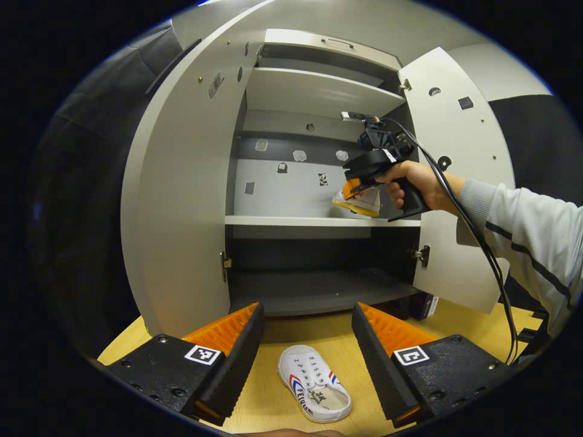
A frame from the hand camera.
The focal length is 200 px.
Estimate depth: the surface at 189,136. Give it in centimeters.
Somewhere near 14.6 centimeters.

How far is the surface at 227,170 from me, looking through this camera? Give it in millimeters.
Looks like 346 millimeters.

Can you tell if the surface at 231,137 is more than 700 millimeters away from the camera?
No.

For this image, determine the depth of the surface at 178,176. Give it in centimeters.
The depth is 14.2 centimeters.

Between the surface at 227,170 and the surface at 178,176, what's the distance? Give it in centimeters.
Straight line: 21.5 centimeters.

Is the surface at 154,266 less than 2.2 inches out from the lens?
No.

